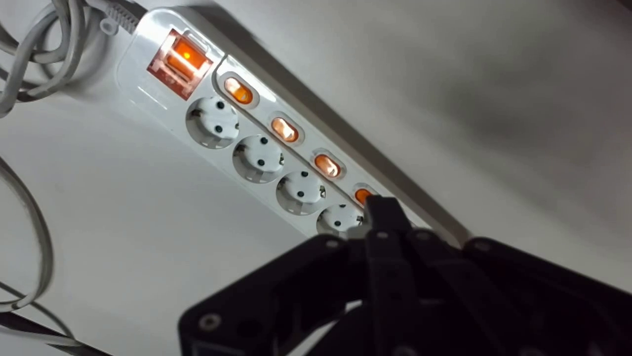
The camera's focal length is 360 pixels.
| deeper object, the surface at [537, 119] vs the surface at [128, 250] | The surface at [128, 250]. |
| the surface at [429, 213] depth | 13 inches. |
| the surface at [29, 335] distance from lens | 16 inches. |
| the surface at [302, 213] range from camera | 12 inches. |
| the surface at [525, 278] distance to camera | 4 inches. |
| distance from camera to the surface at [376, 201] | 6 inches. |
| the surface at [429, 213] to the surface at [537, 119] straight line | 5 inches. |
